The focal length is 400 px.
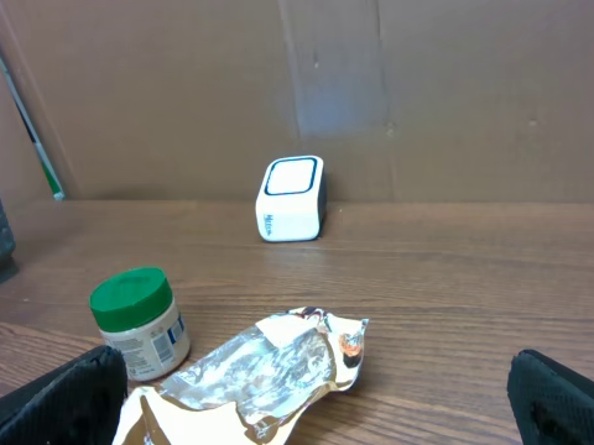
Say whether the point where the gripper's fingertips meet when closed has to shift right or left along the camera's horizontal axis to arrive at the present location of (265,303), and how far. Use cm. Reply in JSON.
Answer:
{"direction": "left", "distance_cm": 3.9}

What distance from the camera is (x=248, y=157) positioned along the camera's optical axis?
2.395 feet

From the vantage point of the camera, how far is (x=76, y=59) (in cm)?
81.2

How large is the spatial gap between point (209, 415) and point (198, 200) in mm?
566

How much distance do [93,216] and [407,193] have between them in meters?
0.616

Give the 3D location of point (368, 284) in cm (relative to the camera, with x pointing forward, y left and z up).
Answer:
(44.4, -8.0, -7.0)

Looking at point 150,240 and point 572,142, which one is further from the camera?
point 150,240

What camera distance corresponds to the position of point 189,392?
0.300 metres

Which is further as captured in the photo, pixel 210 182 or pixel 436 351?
pixel 210 182

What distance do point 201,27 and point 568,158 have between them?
58.3 centimetres

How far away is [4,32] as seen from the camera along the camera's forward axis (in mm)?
868

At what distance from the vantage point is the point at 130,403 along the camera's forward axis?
1.054 feet

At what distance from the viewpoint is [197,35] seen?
0.665 meters

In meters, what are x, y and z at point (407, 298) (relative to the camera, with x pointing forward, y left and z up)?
(0.408, -0.114, -0.078)

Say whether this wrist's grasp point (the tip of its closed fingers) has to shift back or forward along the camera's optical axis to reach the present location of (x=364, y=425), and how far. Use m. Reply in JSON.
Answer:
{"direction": "forward", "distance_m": 0.192}

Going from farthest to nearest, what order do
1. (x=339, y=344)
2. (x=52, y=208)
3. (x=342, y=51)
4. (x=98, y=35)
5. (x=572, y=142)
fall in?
(x=52, y=208) > (x=98, y=35) > (x=342, y=51) > (x=572, y=142) > (x=339, y=344)

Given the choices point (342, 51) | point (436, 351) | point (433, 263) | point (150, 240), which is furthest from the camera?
point (150, 240)

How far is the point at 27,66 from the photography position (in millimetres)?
882

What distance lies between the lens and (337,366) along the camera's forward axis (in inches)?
11.61

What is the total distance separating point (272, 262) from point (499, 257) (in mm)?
274

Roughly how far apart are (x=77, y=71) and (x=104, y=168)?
20.9cm

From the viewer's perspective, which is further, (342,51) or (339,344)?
(342,51)

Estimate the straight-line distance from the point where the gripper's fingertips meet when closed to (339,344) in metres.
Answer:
0.227

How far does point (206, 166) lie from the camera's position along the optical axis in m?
0.783

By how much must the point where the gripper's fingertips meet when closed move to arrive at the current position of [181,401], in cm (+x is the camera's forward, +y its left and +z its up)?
(19.9, 8.8, -9.5)

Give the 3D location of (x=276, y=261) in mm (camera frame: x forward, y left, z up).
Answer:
(528, 26, -51)

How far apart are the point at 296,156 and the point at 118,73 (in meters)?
0.414
